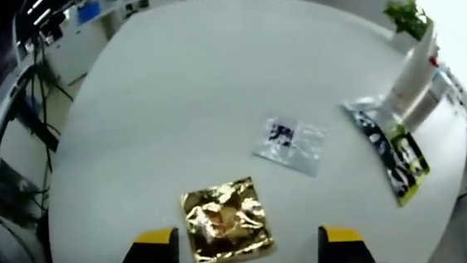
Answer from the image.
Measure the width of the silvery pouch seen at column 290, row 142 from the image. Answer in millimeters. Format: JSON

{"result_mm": 62}

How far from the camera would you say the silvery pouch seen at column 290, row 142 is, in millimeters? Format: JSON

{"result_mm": 169}

